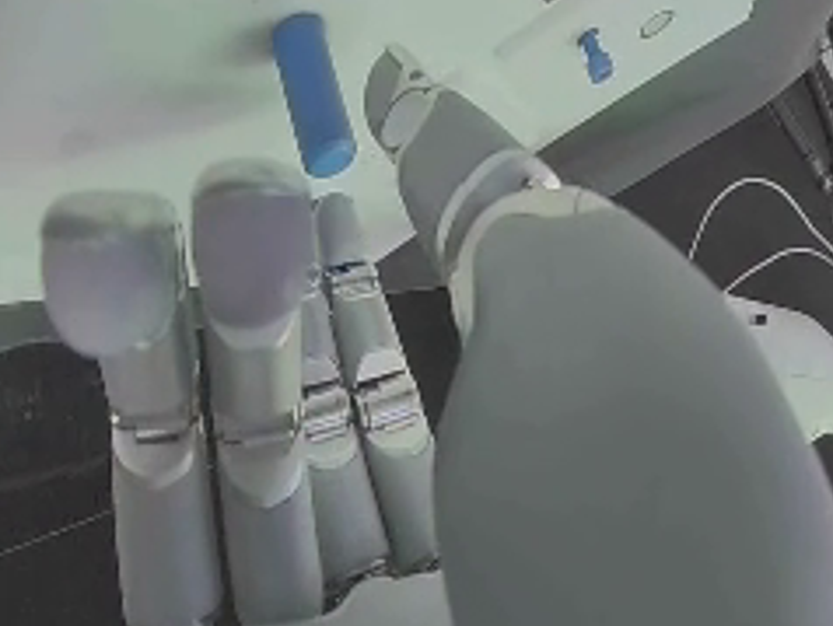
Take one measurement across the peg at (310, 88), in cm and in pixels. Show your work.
Actual size: about 4.4 cm
Edge pixels: (291, 15), (334, 177)
Size in the image = sqrt((334 - 291)^2 + (177 - 15)^2) = 168 px
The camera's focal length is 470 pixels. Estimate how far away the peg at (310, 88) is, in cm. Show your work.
Distance from the camera = focal length * actual size / size in the image = 470 * 4.4 / 168 = 12.3 cm
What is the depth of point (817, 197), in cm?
66.0
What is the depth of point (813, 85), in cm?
66.5
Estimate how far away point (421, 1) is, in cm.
15.8
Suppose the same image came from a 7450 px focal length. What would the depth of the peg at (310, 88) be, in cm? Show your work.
Distance from the camera = focal length * actual size / size in the image = 7450 * 4.4 / 168 = 195.1 cm
